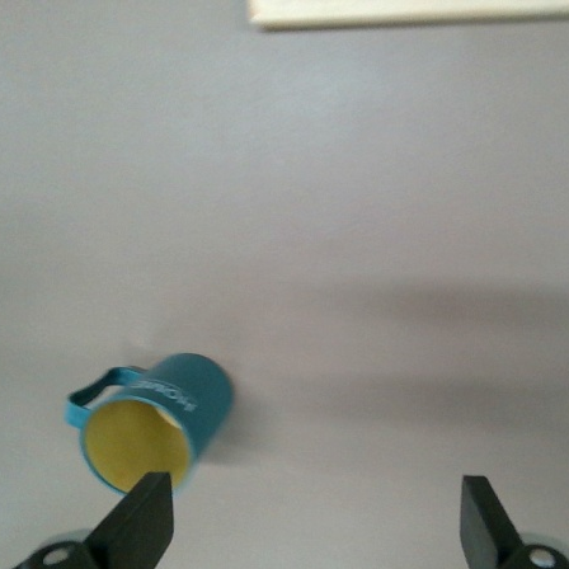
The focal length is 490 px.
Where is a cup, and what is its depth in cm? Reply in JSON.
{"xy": [155, 426], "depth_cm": 36.7}
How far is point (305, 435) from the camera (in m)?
0.43
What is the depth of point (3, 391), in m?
0.45
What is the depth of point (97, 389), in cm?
40.4
